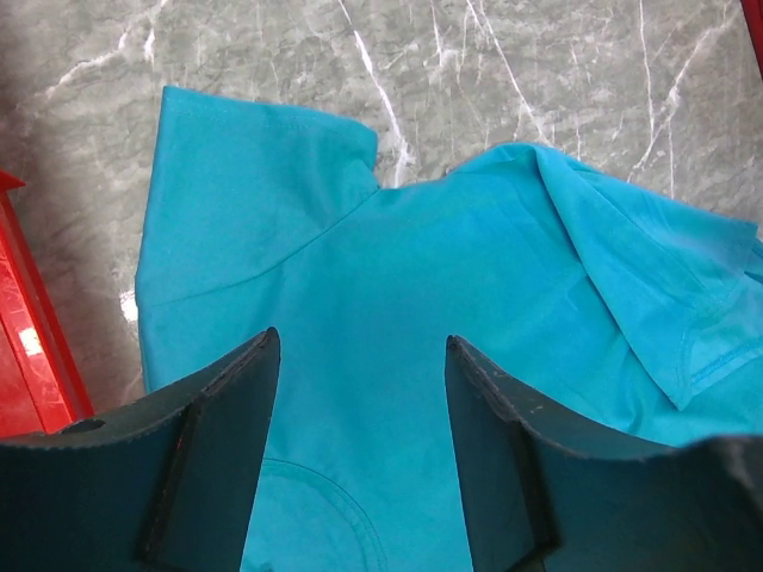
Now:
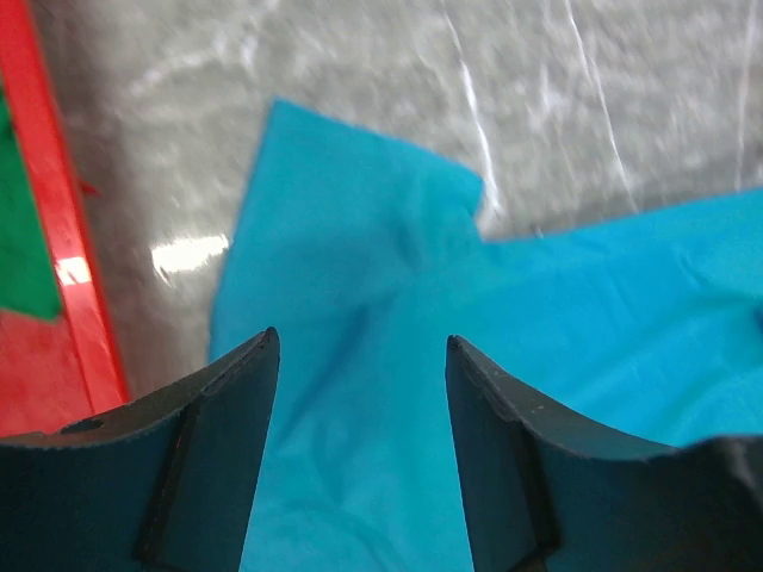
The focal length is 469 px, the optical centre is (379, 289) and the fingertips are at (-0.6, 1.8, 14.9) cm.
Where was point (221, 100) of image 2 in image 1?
[129, 91]
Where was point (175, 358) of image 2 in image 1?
[115, 327]
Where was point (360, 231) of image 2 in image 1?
[266, 196]
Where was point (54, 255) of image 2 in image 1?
out of view
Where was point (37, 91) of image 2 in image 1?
out of view
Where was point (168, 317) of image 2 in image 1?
[104, 290]
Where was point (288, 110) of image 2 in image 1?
[179, 95]
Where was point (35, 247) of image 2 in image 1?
out of view
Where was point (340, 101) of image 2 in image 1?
[240, 79]
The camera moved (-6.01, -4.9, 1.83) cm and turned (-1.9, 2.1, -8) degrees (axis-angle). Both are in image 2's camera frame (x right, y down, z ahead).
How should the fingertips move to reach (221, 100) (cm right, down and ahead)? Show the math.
In image 1: (129, 91)
Lens distortion: small
Corrected for the turn = (129, 91) rotated by (1.9, -2.1, 8) degrees = (135, 33)
Disparity in x = 135 - 221 = -86 px
Pixels from centre = 135 - 379 = -244 px
Depth = (focal length · move right - pixels from centre · move ahead) / disparity = (469 · (-6.01) - (-244) · 1.83) / (-86) = (-2818.69 - (-446.52)) / (-86) = -2372.17 / (-86) = 27.6 cm
Right of the camera = (x - centre x) · depth / focal length = (221 - 379) · 27.6 / 469 = -9.3 cm
Down from the camera = (y - centre y) · depth / focal length = (100 - 289) · 27.6 / 469 = -11.1 cm
From the fingertips = (right, down, depth) - fingertips = (-9.3, -11.1, 27.6) - (-0.6, 1.8, 14.9) = (-8.7, -12.9, 12.7) cm
Between the fingers? no
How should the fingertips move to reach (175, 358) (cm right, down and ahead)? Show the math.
In image 1: (115, 327)
Lens distortion: small
Corrected for the turn = (115, 327) rotated by (1.9, -2.1, 8) degrees = (90, 273)
Disparity in x = 90 - 175 = -85 px
Pixels from centre = 90 - 379 = -289 px
Depth = (focal length · move right - pixels from centre · move ahead) / disparity = (469 · (-6.01) - (-289) · 1.83) / (-85) = (-2818.69 - (-528.87)) / (-85) = -2289.82 / (-85) = 26.9 cm
Right of the camera = (x - centre x) · depth / focal length = (175 - 379) · 26.9 / 469 = -11.7 cm
Down from the camera = (y - centre y) · depth / focal length = (358 - 289) · 26.9 / 469 = 4.0 cm
From the fingertips = (right, down, depth) - fingertips = (-11.7, 4.0, 26.9) - (-0.6, 1.8, 14.9) = (-11.1, 2.2, 12.0) cm
Between the fingers? no
